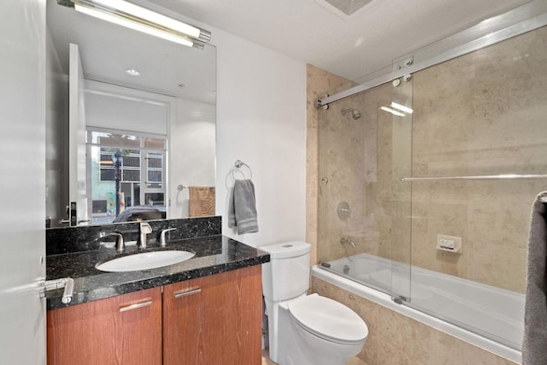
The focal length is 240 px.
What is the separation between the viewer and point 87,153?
1.23 meters

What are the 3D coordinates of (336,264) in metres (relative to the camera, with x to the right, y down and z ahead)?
(0.57, 0.75, 2.21)

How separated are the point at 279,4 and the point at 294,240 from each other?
5.72 ft

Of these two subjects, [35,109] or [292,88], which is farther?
[292,88]

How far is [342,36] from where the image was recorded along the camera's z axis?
182 centimetres

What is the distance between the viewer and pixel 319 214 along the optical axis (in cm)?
230

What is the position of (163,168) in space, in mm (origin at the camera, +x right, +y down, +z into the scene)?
(-697, -88, 1483)

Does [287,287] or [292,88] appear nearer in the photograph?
[287,287]

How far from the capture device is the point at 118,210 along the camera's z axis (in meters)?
1.32

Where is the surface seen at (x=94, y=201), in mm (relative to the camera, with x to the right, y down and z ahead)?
(-972, 101, 1259)

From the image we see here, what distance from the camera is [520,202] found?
1.63 metres

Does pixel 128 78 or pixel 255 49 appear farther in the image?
pixel 255 49

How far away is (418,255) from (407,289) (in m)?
0.44

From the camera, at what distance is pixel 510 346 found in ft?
3.96

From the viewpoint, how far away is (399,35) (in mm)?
1814

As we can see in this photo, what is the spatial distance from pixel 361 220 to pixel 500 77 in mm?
1422

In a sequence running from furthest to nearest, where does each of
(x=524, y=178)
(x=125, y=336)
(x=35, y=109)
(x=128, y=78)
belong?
(x=524, y=178)
(x=128, y=78)
(x=125, y=336)
(x=35, y=109)

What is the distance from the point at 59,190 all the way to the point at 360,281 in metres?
2.04

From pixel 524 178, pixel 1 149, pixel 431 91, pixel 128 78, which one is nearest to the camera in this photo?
pixel 1 149

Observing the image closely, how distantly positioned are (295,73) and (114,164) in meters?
1.62

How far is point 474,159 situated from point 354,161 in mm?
872

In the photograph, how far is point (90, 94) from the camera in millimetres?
1246

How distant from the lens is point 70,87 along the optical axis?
3.84ft
